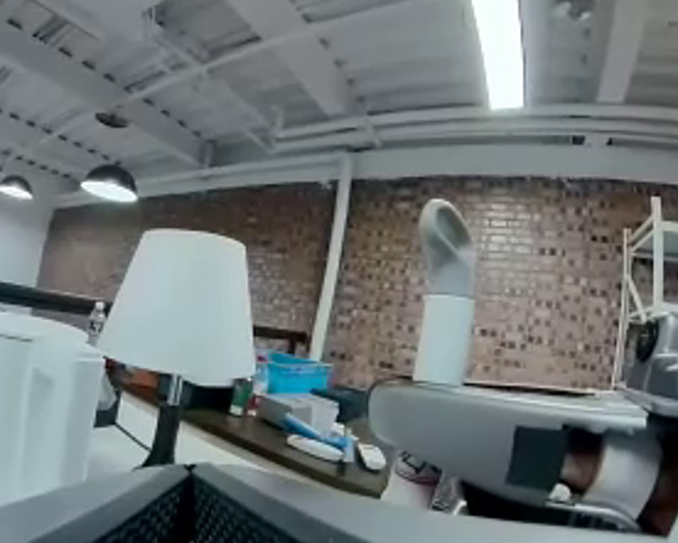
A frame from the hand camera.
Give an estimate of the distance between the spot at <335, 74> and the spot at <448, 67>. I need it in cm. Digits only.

82

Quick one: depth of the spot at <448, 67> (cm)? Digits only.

270

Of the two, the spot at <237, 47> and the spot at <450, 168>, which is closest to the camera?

spot at <237, 47>

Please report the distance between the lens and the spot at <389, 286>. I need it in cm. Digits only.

312

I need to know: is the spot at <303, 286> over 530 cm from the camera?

Nope

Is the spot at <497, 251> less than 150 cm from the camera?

Nope

